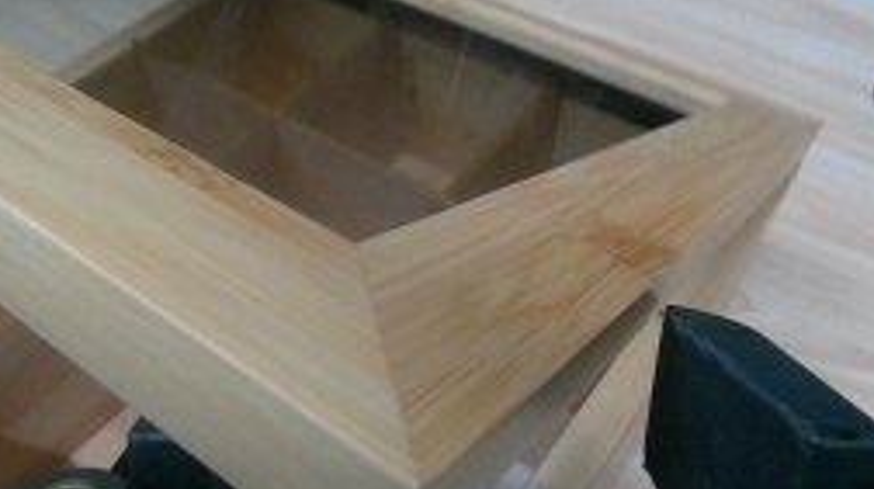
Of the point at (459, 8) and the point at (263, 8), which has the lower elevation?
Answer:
The point at (263, 8)
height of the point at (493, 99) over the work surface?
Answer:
0.054m
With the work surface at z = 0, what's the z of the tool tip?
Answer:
0.137m
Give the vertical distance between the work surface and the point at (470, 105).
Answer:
0.048m
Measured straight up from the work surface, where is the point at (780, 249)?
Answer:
0.000m
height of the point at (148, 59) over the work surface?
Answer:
0.068m
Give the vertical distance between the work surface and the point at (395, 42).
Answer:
0.061m
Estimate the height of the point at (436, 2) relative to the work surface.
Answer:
0.078m
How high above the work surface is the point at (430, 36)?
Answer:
0.066m
